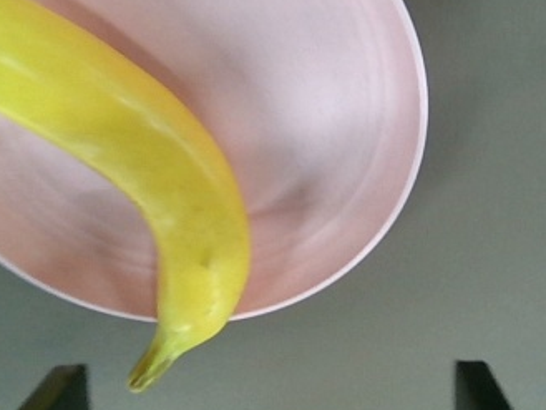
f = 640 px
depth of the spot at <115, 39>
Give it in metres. About 0.246 m from the camera.
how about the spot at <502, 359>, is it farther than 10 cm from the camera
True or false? True
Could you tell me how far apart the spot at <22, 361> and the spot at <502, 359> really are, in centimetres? 25.5 cm
